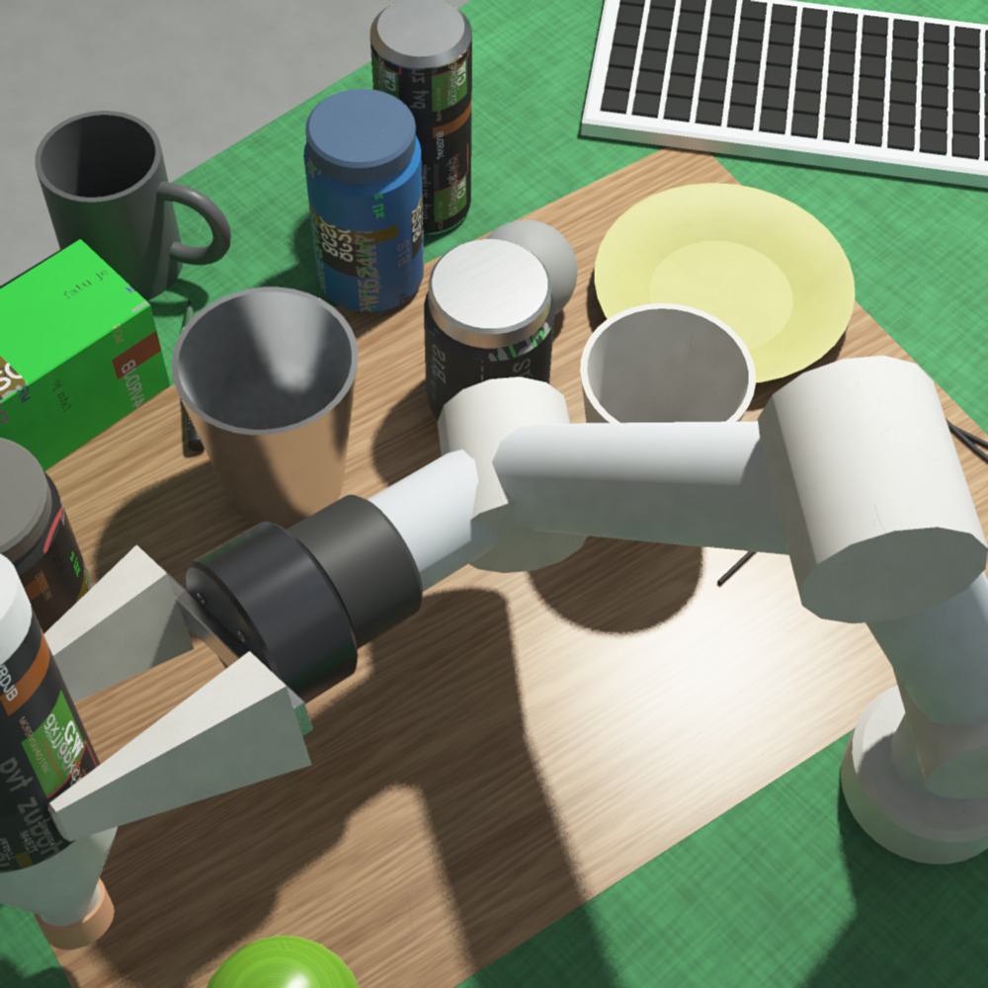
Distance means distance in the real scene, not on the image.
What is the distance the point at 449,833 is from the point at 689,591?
6.87 inches

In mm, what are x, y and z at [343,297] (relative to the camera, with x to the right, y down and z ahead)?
(-83, -108, 909)

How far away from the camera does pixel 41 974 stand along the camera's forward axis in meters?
0.72

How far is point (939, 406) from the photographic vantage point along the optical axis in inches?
21.39

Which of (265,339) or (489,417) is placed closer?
(489,417)

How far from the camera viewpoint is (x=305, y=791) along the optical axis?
2.517 feet

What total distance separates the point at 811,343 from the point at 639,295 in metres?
0.10

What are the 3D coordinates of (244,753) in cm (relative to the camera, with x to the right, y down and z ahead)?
(-9.5, 9.9, 63.3)

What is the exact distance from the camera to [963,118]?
3.245 feet

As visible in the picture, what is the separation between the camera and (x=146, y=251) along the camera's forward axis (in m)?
0.90

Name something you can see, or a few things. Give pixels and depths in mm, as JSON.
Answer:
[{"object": "bottle", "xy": [40, 776], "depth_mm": 609}]

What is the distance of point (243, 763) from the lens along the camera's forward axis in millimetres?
636

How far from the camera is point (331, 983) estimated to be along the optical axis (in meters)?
0.66

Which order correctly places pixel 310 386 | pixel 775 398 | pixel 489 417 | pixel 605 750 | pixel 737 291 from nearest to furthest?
pixel 775 398, pixel 489 417, pixel 605 750, pixel 310 386, pixel 737 291

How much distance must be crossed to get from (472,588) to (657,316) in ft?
0.53

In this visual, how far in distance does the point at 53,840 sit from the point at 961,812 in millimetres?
388

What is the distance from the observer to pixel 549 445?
0.68m

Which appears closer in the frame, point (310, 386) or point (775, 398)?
point (775, 398)
